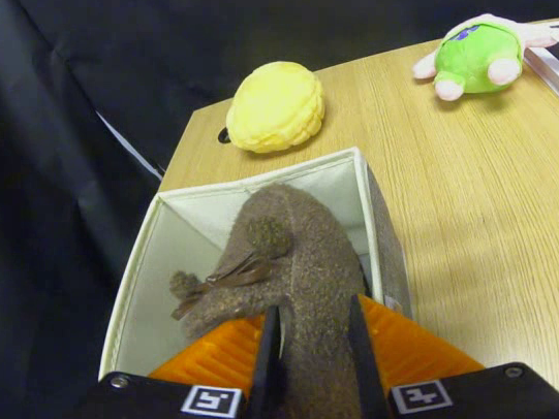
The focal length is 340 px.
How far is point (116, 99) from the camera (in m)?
0.847
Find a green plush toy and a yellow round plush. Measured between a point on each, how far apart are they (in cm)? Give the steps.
Green plush toy: at (473, 66), depth ≈ 39.6 cm
Yellow round plush: at (276, 113), depth ≈ 47.5 cm
Gap in the image plane ≈ 27.2 cm
Depth gap = 47.5 - 39.6 = 7.9 cm
Total distance = sqrt(gap in the image plane^2 + depth gap^2) = sqrt(27.2^2 + 7.9^2) = 28.3 cm
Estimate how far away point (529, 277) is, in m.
0.258
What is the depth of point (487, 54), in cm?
37.5
